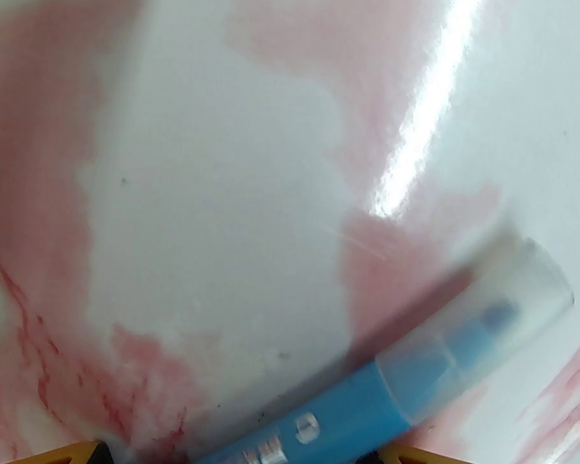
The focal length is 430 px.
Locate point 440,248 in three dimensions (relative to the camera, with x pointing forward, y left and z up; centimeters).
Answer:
(6.8, -2.5, -0.3)

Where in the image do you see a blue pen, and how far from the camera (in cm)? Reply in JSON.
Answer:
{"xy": [270, 458], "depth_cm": 7.3}

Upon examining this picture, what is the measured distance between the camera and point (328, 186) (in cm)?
6.2

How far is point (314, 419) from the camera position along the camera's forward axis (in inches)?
2.83

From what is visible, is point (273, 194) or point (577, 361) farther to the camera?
point (577, 361)

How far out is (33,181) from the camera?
5.6cm

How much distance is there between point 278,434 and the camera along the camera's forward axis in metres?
0.074

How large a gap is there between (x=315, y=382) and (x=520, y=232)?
4.7 cm

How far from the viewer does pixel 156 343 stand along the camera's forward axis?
71 mm

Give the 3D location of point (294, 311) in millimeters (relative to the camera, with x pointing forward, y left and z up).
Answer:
(71, -1, -13)

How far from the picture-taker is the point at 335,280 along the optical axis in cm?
6.9

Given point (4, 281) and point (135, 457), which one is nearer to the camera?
point (4, 281)

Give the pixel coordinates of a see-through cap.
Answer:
(513, 305)

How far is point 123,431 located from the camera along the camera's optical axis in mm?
80

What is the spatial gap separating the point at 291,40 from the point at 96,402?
7.5 centimetres

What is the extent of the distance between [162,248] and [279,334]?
0.025 meters

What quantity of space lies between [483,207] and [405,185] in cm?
1.5

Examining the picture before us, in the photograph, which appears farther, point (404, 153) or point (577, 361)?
point (577, 361)

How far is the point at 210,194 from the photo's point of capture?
60 mm

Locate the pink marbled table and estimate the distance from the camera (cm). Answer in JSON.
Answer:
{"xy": [194, 114], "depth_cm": 5.5}
